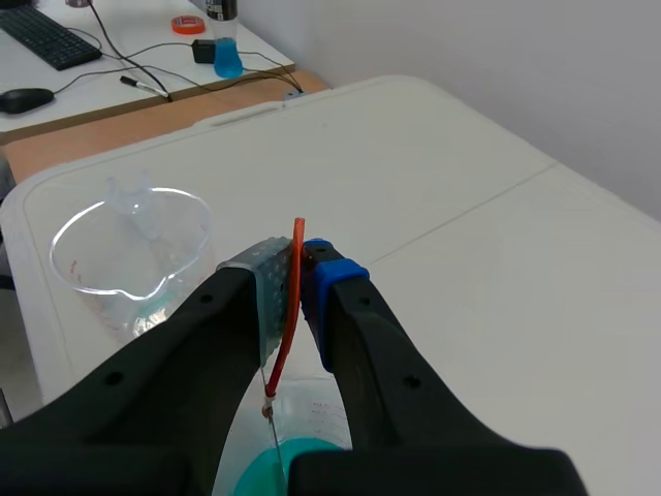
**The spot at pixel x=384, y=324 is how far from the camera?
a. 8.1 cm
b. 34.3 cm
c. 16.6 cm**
a

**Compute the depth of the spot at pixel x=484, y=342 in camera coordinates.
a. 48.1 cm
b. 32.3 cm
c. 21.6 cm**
b

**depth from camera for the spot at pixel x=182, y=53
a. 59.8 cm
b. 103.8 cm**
b

